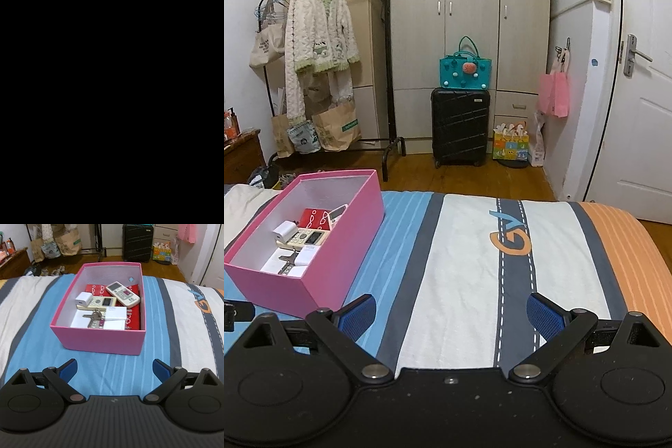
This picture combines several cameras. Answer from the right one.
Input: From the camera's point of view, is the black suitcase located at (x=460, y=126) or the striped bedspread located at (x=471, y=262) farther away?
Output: black suitcase
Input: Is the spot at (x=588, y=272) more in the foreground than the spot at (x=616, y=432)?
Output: no
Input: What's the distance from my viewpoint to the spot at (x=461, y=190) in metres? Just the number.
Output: 1.50
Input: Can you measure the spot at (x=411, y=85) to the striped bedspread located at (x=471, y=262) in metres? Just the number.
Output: 1.58
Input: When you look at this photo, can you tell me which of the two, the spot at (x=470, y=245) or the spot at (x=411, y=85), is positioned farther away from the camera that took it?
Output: spot at (x=411, y=85)
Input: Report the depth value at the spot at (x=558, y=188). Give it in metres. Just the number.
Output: 1.45
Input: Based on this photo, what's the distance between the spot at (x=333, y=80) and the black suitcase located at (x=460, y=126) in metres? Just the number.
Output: 0.96
